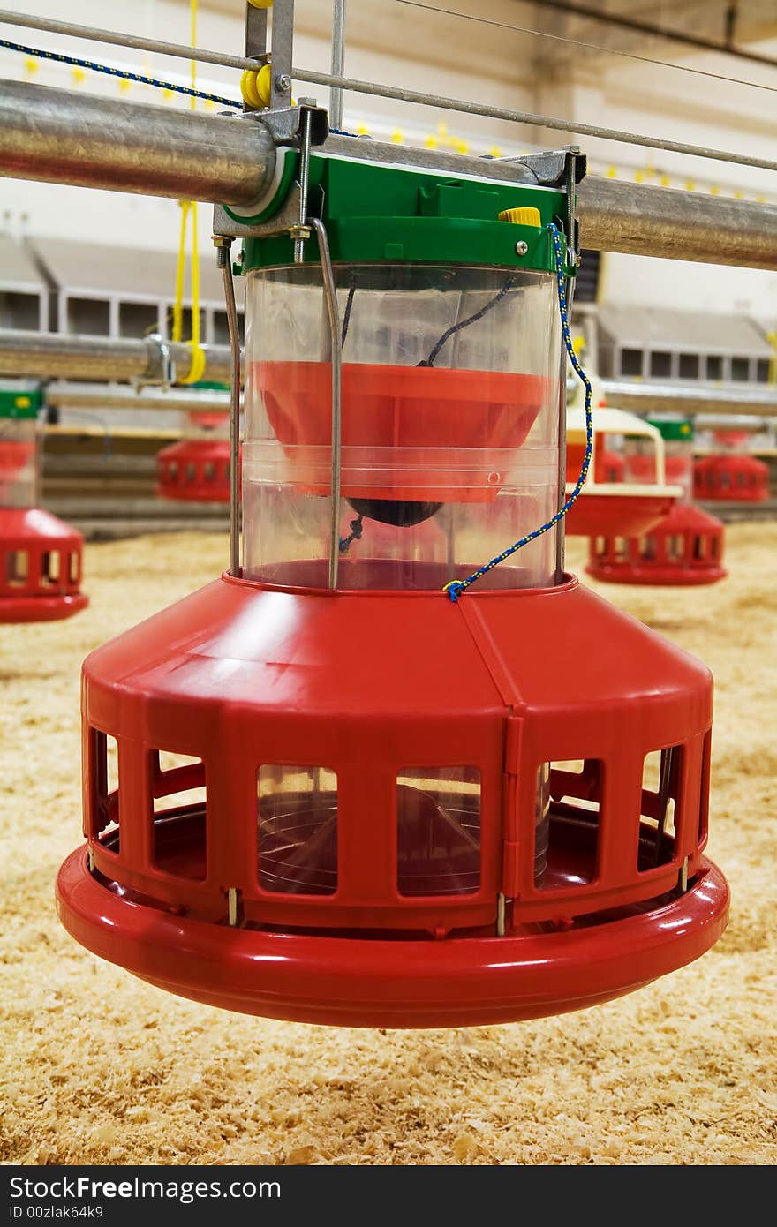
Quick question, how long is the metal support rod at pixel (334, 390), in cm? Tell me briefly. Best guess, 19cm.
how long is the red feeder base pan at pixel (396, 805) actually, not in the image
I need it in cm. Tell me briefly. About 33cm, I think.
Depth to the green plastic lid at pixel (421, 220), please. I need it in cm. Tell me briefly. 102cm, roughly.
Let me know the depth of the transparent plastic cylinder at pixel (403, 426). I need it in cm. Tell me briefly. Somewhere near 106cm.
which is bigger between the green plastic lid at pixel (421, 220) and the circular red rim at pixel (390, 966)
Tell me briefly. It'd be the circular red rim.
